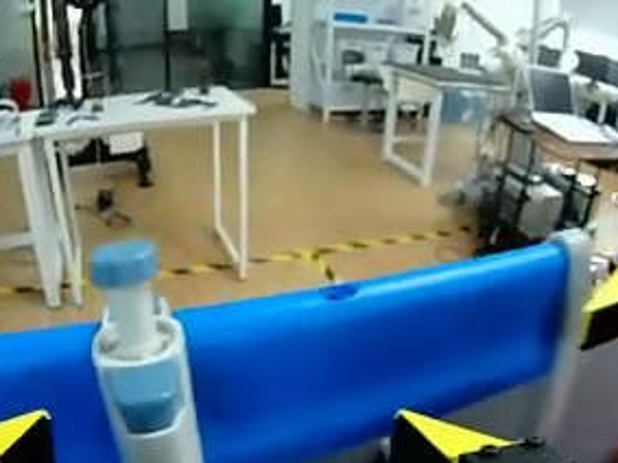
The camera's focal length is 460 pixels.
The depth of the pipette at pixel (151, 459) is 0.11 m.
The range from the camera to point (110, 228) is 2.30 m.
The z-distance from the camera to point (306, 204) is 2.71 m.
